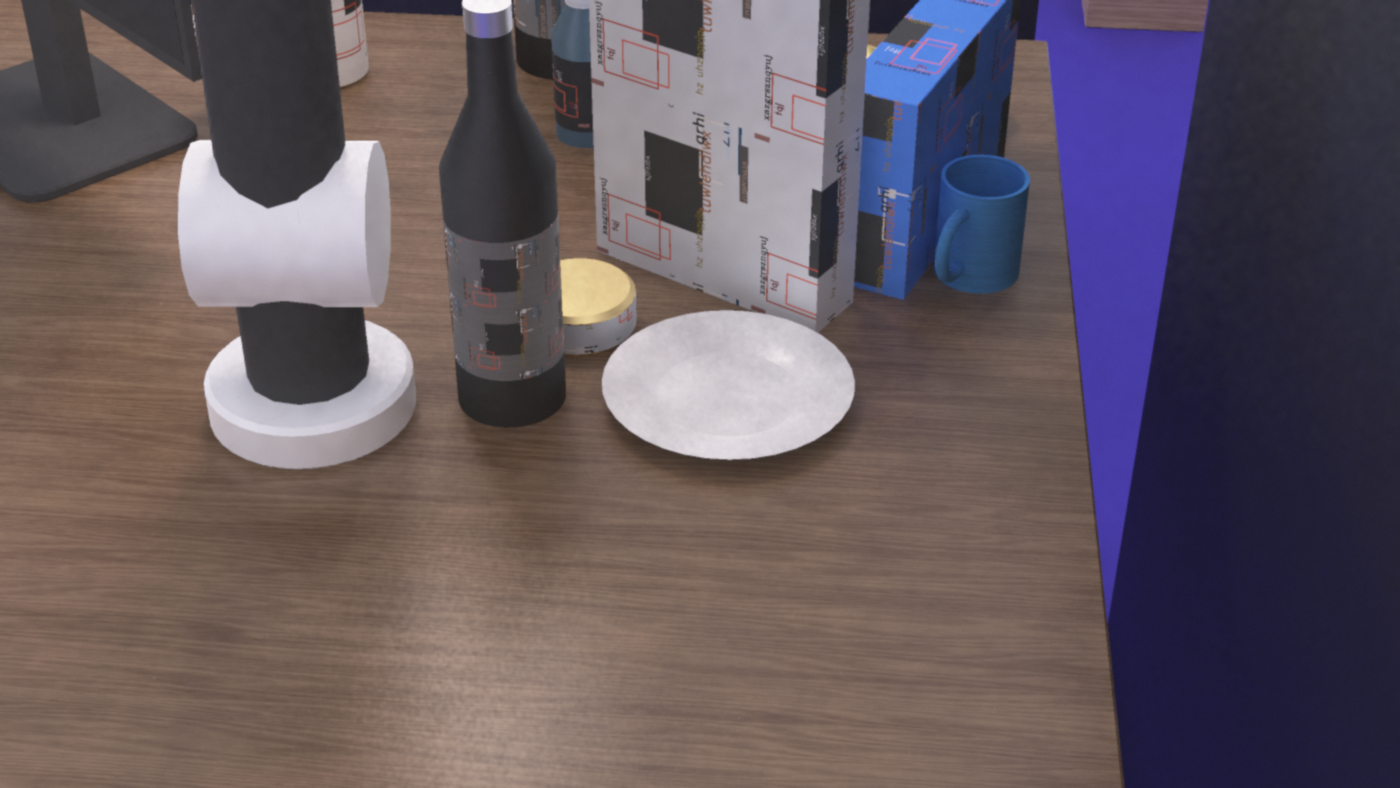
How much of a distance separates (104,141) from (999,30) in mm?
745

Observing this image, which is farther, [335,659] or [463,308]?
[463,308]

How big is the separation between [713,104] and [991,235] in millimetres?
235

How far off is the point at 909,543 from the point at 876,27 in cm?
97.5

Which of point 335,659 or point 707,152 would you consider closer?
point 335,659

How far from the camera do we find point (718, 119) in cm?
144.4

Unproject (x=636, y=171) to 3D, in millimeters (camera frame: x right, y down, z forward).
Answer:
(-47, -166, 1517)

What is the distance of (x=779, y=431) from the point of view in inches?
54.53

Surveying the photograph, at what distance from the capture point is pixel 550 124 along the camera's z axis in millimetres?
1750

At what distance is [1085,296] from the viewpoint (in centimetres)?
288.7

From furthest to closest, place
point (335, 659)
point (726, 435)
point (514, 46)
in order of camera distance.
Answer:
point (514, 46), point (726, 435), point (335, 659)

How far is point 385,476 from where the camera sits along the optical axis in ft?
4.461

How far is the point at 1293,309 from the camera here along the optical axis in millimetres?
1433

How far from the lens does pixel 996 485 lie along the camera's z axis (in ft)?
4.441

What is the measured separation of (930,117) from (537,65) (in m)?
0.473

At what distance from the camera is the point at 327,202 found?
1.277 metres

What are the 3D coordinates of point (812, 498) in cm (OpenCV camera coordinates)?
(7.4, 6.9, 134.2)

